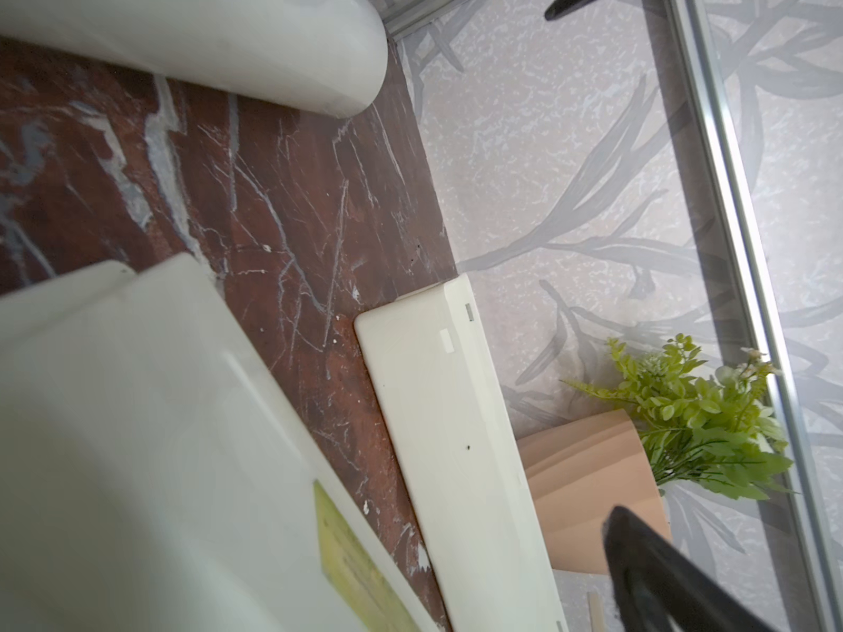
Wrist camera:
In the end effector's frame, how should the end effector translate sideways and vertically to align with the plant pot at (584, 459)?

Right by 203 mm, down by 267 mm.

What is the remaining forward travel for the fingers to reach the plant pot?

About 272 mm.

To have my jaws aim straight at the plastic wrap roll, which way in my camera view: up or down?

Up.

